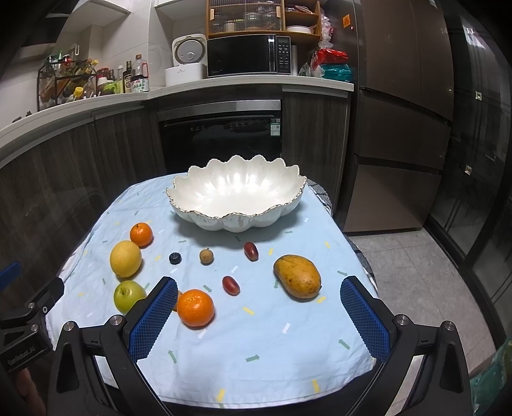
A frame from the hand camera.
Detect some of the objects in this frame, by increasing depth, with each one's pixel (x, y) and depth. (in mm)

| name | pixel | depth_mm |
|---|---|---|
| green apple | [127, 292] | 191 |
| orange fruit | [195, 307] | 194 |
| yellow mango | [298, 275] | 228 |
| yellow lemon | [125, 257] | 243 |
| blueberry | [175, 258] | 290 |
| orange fruit | [141, 234] | 312 |
| white scalloped bowl | [238, 194] | 473 |
| black oven | [196, 135] | 838 |

